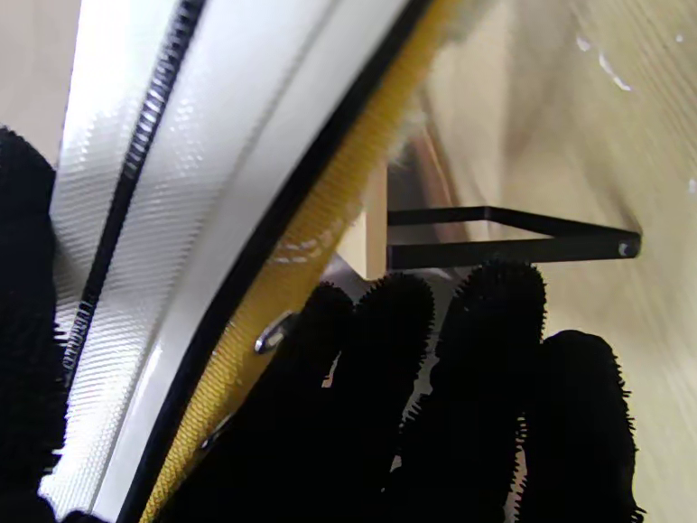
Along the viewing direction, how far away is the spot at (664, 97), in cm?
29.5

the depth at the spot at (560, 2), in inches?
14.9

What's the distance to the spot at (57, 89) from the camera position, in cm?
56.8

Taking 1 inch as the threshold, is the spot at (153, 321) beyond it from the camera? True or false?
true

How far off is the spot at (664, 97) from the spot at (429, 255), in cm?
14.4

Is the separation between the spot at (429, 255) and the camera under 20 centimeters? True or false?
false

